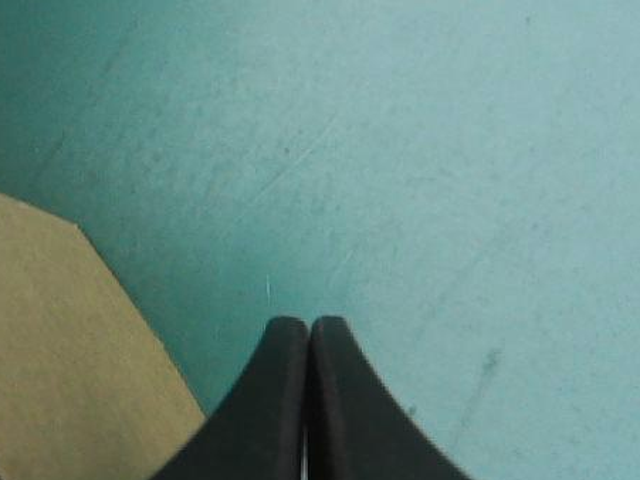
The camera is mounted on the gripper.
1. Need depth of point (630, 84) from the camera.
about 29.8 cm
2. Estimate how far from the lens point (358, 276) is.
about 28.2 cm
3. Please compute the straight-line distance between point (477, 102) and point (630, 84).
about 6.7 cm
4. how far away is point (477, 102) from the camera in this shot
about 29.0 cm
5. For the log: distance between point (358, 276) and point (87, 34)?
about 14.4 cm
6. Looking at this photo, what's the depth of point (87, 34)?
about 27.0 cm
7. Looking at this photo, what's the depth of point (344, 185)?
about 28.2 cm
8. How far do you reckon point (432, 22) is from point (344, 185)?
about 7.8 cm
